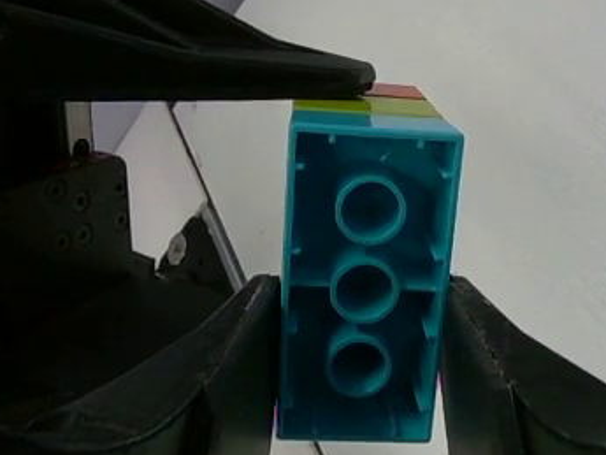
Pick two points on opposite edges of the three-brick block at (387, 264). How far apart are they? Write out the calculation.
Physical size ≈ 3.0 cm
Edges: (283, 259), (448, 267)
Apparent size = sqrt((448 - 283)^2 + (267 - 259)^2) = 165 px
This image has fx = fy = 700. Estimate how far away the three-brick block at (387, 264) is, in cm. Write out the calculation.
Depth = focal length * physical size / apparent size = 700 * 3.0 / 165 = 12.7 cm
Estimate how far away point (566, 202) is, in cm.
39.0
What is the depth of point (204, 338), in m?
0.104
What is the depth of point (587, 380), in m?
0.088
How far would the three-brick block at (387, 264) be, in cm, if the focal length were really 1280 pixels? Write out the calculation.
Depth = focal length * physical size / apparent size = 1280 * 3.0 / 165 = 23.3 cm
